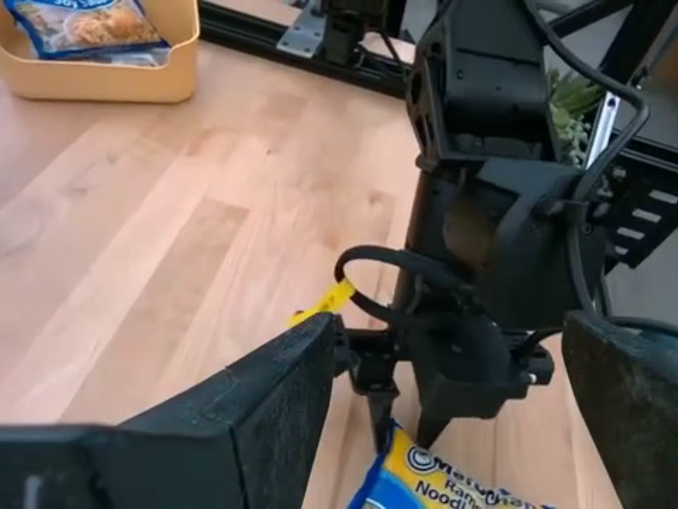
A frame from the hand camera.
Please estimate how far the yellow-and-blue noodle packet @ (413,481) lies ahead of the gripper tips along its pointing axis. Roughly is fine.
About 5 in.
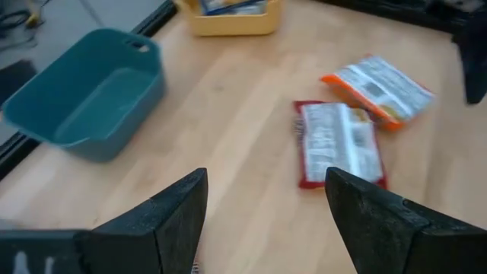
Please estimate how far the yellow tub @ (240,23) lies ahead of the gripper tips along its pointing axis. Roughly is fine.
About 16 in.
